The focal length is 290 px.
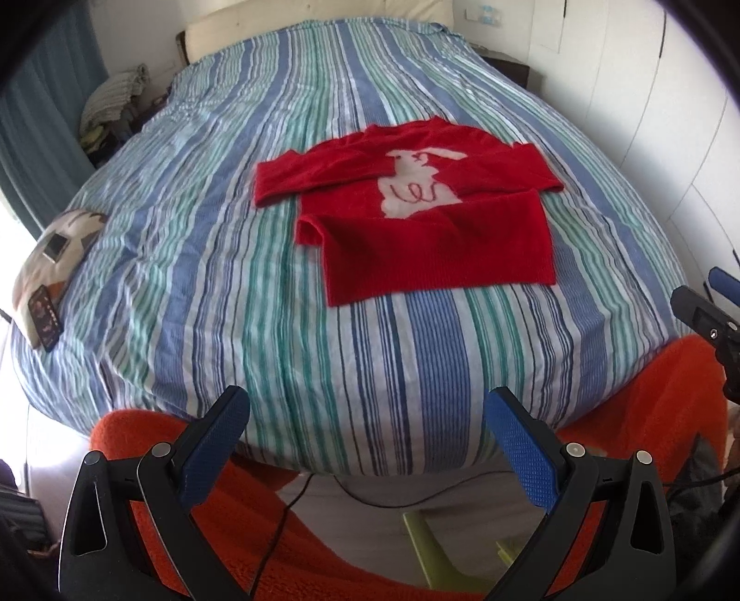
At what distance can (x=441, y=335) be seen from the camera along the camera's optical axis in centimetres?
28.0

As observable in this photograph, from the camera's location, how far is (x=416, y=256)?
0.31 meters

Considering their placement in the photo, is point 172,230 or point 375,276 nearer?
point 375,276

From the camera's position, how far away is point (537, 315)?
28.3cm

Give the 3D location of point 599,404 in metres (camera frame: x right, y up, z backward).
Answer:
(0.325, -0.136, -0.281)

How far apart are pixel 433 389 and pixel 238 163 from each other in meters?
0.53

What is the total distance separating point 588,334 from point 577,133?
587 mm

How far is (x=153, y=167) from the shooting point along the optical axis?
55.7 centimetres

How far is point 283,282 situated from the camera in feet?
1.06

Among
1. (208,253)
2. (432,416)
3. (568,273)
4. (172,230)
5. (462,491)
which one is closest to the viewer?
(432,416)

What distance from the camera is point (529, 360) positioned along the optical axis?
0.870 ft

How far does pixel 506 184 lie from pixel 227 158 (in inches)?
21.19

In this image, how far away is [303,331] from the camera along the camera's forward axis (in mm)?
293

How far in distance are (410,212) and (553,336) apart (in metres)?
0.23

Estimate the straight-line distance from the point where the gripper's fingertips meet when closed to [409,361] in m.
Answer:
0.15

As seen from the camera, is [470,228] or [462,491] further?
[462,491]

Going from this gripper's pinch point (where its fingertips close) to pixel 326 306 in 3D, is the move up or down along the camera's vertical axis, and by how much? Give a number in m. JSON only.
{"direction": "up", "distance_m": 0.036}

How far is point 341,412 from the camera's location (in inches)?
10.74

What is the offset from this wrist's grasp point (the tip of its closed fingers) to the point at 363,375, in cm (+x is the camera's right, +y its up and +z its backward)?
(-0.2, -3.2, -14.4)

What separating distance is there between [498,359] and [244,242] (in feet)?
1.14

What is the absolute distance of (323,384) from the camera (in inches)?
10.82

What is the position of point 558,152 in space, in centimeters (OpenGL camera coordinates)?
(40.1, 32.1, -42.8)

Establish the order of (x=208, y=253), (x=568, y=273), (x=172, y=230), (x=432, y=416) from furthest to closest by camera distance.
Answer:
(x=172, y=230) > (x=208, y=253) > (x=568, y=273) > (x=432, y=416)

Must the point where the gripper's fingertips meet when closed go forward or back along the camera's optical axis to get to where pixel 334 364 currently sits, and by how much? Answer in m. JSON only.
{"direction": "forward", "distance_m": 0.149}

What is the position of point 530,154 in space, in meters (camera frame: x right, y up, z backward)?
(0.297, 0.277, -0.401)

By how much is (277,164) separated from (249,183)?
59mm
